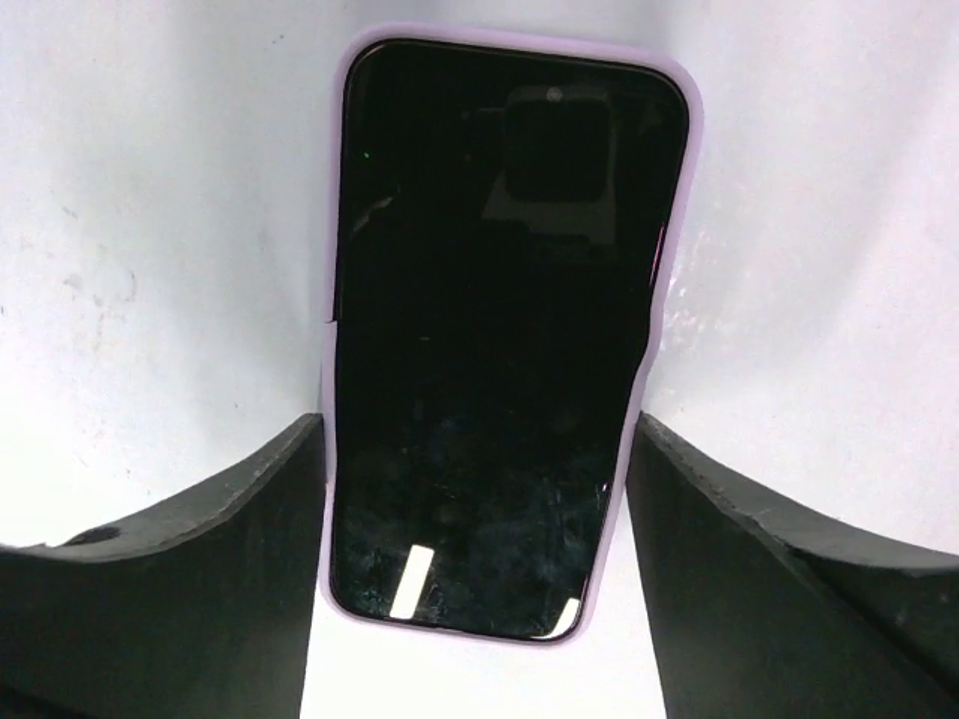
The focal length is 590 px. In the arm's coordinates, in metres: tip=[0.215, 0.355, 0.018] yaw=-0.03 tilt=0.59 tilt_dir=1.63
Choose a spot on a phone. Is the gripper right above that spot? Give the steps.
Phone: at (495, 330)
Where the gripper would land: (476, 418)
Error right in the picture ≈ 0.004 m
Error up in the picture ≈ 0.023 m
Picture right, in the arm's axes = (cos(yaw), sin(yaw)) = (cos(-0.03), sin(-0.03)) = (1.000, -0.030)
Picture up, in the arm's axes = (-sin(yaw), cos(yaw)) = (0.030, 1.000)
Move = error right × picture right + error up × picture up = 0.004 × (1.000, -0.030) + 0.023 × (0.030, 1.000) = (0.005, 0.023) m
Goal = tip + move = (0.215, 0.355) + (0.005, 0.023) = (0.220, 0.378) m
Length of the move = √(0.005² + 0.023²) = 0.024 m
Lined up (within 0.02 m)? 0.024 ≥ 0.02, so no
